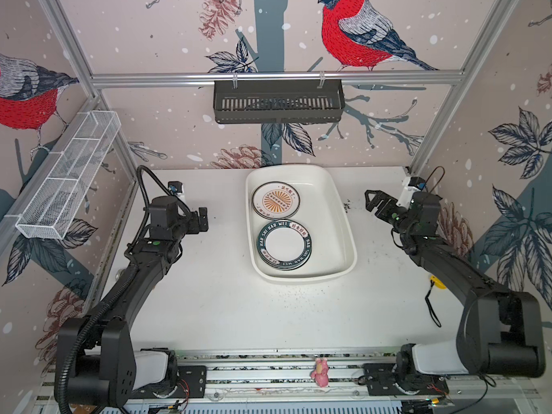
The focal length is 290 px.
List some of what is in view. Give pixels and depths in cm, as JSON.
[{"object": "orange sunburst plate", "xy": [271, 200], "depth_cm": 111.7}, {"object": "black hanging wire basket", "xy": [258, 107], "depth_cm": 107.3}, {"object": "white plastic bin", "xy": [334, 255], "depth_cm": 96.7}]
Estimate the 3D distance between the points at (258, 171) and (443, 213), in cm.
70.1
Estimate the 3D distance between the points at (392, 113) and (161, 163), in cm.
93.1
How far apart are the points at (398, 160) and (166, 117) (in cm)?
95.2
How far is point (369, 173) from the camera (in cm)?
123.1
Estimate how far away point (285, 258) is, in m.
0.941
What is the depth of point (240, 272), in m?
0.947
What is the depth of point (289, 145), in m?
1.196
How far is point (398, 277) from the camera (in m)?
0.933
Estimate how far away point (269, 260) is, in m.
0.929
